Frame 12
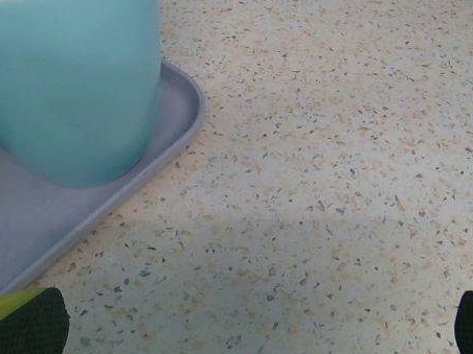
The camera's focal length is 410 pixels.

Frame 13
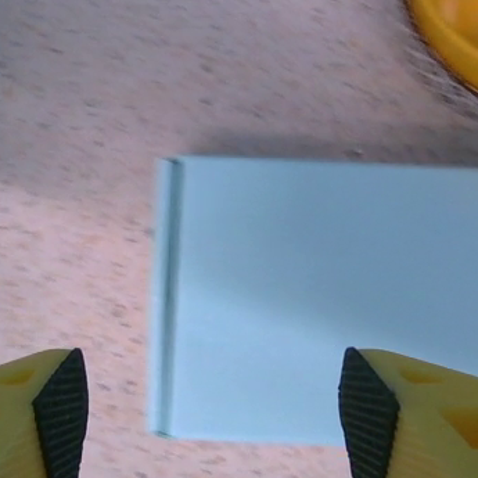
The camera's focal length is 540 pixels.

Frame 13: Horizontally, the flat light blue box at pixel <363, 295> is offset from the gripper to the right.
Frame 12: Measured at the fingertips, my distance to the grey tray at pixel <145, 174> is 10.9 centimetres.
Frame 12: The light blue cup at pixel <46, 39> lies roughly 9.7 centimetres from the fingertips.
